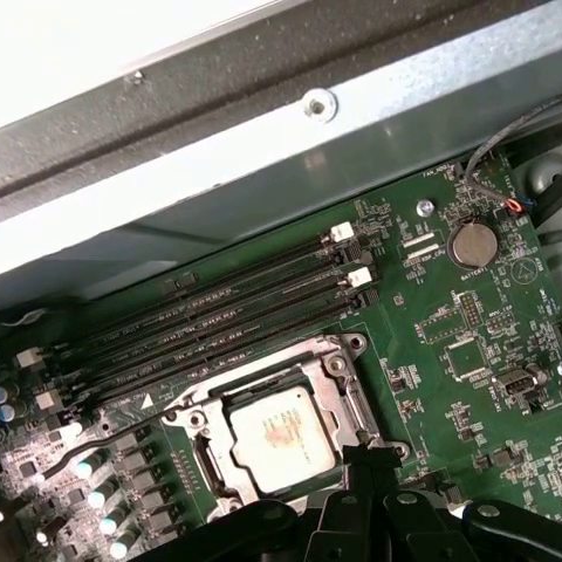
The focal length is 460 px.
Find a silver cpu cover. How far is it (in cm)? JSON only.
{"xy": [269, 424], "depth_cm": 21.0}
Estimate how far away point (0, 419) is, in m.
0.217
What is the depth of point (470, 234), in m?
0.208
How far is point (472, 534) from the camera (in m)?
0.102
